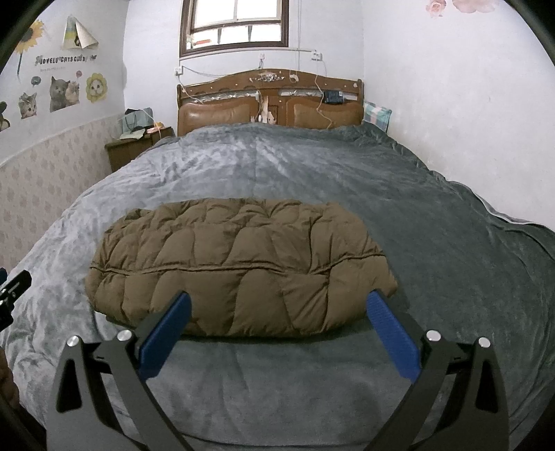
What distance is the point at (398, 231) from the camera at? Estimated at 0.534 m.
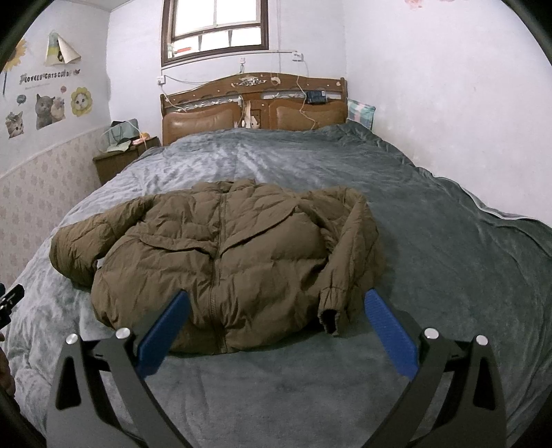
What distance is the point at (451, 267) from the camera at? Estimated at 0.397 m.
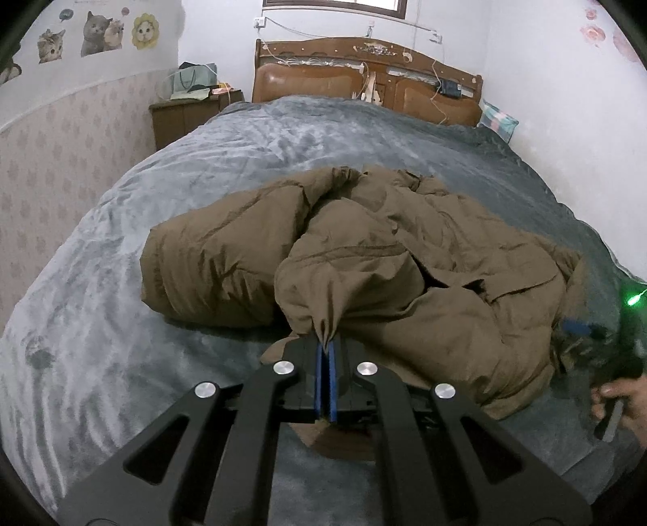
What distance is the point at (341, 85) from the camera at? Estimated at 1.633 m.
